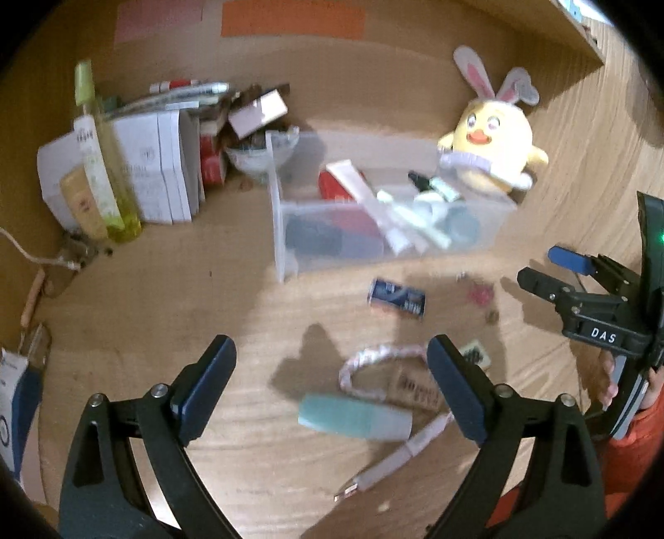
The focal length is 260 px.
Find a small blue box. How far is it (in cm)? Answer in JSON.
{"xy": [397, 297], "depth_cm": 21.0}
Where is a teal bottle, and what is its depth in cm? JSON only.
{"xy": [352, 416], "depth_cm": 13.7}
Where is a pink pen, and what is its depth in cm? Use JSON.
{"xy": [399, 452], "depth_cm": 12.3}
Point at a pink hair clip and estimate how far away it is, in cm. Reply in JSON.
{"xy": [480, 294], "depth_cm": 23.1}
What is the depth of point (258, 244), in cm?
24.8
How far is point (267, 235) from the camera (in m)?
0.258
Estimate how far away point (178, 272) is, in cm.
21.2
